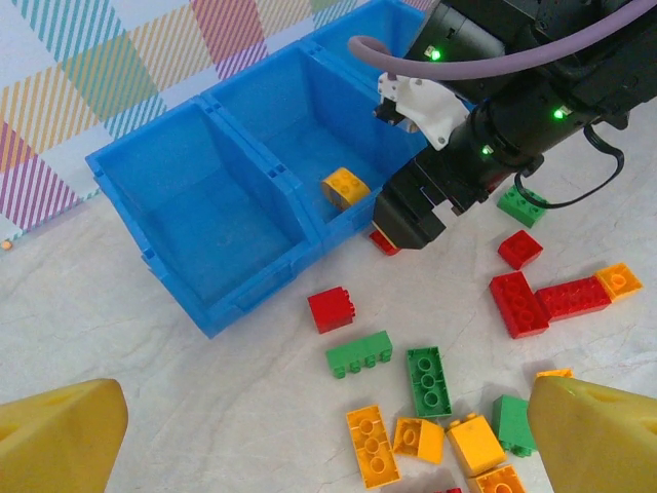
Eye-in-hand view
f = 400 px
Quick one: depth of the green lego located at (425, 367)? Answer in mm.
Roughly 393 mm from the viewpoint.
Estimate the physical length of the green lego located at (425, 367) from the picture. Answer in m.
0.063 m or so.
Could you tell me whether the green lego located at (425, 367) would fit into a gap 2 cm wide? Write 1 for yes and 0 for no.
0
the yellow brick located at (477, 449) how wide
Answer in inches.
Maybe 1.5 in.
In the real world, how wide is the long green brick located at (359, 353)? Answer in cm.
My estimate is 2.3 cm.
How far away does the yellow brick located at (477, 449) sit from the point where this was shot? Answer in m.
Estimated at 0.334 m.
